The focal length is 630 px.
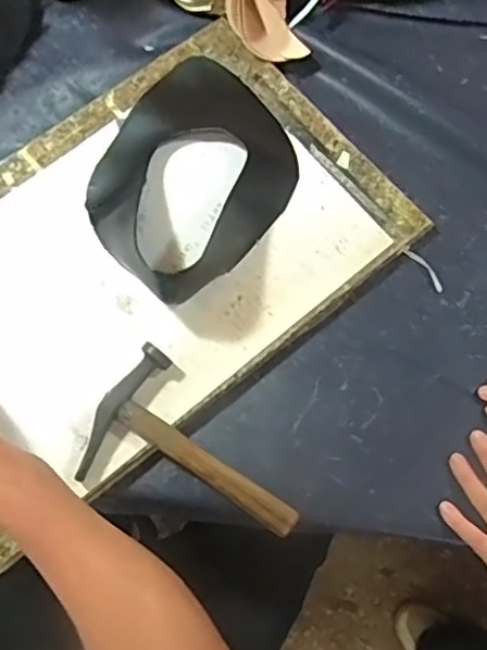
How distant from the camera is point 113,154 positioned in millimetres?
645

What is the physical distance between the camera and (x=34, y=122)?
70.2cm

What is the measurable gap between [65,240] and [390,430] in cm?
35.2

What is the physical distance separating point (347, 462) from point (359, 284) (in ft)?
0.54

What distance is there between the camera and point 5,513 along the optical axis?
1.285 ft

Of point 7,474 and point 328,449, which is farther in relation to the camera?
point 328,449

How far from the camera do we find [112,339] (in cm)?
59.0

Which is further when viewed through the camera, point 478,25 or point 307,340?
point 478,25

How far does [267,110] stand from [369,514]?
0.41m

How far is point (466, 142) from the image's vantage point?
24.09 inches

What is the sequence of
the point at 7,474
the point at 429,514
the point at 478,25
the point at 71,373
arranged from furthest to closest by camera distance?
the point at 478,25
the point at 71,373
the point at 429,514
the point at 7,474

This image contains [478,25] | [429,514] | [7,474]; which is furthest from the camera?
[478,25]

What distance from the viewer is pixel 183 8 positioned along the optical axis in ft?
2.33

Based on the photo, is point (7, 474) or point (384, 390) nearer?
point (7, 474)

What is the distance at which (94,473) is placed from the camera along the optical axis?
55.2 centimetres

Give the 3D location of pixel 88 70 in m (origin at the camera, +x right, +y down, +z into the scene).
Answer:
(-0.164, -0.274, 0.706)

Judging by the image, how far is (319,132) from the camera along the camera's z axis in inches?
25.00

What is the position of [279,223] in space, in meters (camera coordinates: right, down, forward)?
(0.036, -0.097, 0.608)

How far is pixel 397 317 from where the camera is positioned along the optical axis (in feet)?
1.89

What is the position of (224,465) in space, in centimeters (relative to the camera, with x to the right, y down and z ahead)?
(-1.5, 11.8, 53.6)

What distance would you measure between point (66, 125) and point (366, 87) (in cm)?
30.9

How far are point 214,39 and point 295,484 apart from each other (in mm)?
467

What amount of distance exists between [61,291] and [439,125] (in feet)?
1.32
